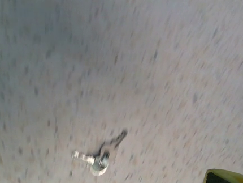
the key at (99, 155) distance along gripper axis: 65 mm
